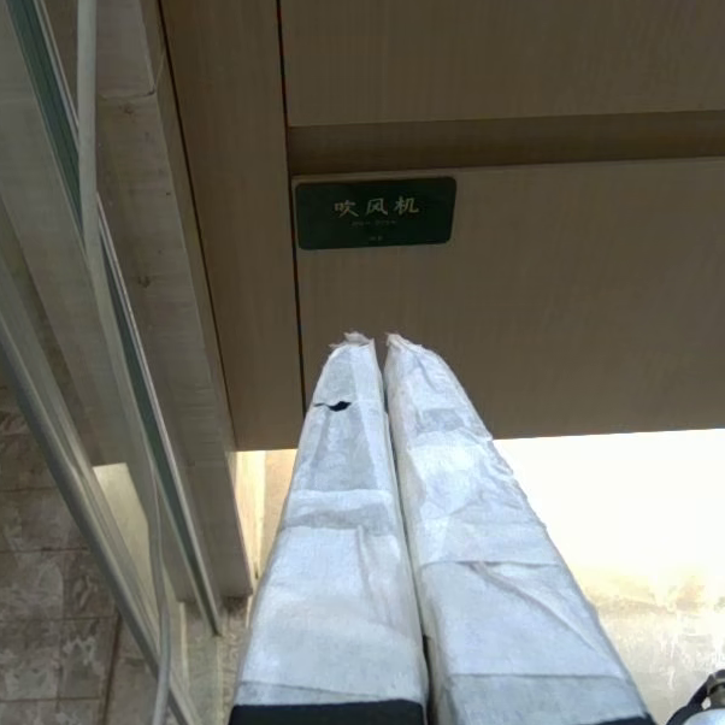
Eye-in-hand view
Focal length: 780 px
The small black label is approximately 4 cm in width.
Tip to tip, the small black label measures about 10 cm.
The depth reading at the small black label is 49 cm.
